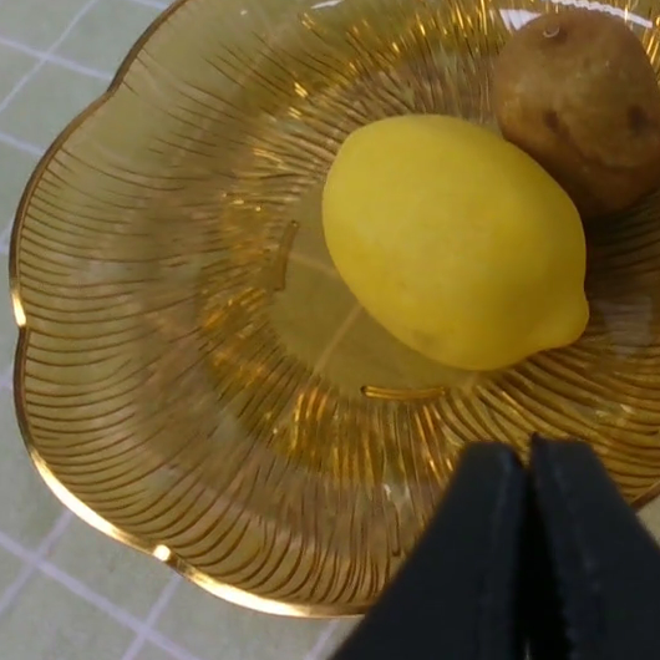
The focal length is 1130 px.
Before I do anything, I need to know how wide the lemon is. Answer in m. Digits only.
0.075
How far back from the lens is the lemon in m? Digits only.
0.314
